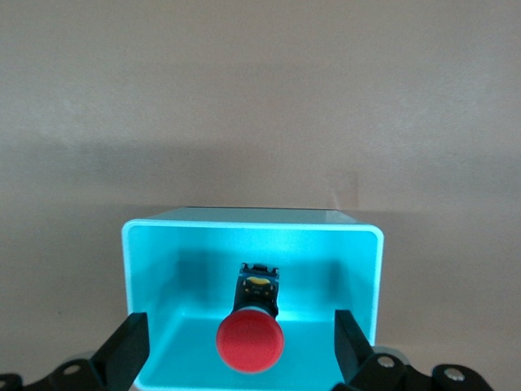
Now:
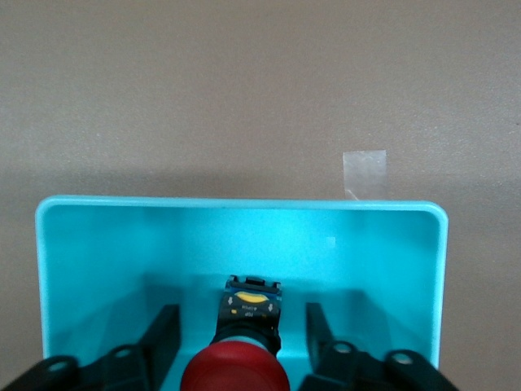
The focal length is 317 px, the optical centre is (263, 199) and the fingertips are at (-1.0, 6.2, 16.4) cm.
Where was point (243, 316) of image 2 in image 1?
[253, 293]
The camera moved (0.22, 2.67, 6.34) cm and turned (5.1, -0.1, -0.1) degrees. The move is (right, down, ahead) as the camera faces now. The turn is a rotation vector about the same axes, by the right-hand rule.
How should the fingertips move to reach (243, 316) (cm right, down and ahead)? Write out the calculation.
In image 1: (253, 293)
Lens distortion: small
Corrected for the turn = (253, 293) rotated by (-5.1, 0.1, 0.1) degrees = (253, 325)
Parallax in x = 253 − 243 = 10 px
Pixels from centre = 253 − 263 = -10 px
Depth = (focal length × move right − pixels from centre × move ahead) / parallax = (317 × 0.22 − (-10) × 6.34) / 10 = (69.74 − (-63.4)) / 10 = 133.14 / 10 = 13.3 cm
Right of the camera = (x − centre x) × depth / focal length = (243 − 263) × 13.3 / 317 = -0.8 cm
Down from the camera = (y − centre y) × depth / focal length = (316 − 199) × 13.3 / 317 = 4.9 cm
Offset = (right, down, depth) − fingertips = (-0.8, 4.9, 13.3) − (-1.0, 6.2, 16.4) = (0.2, -1.3, -3.1) cm
Between the fingers? maybe
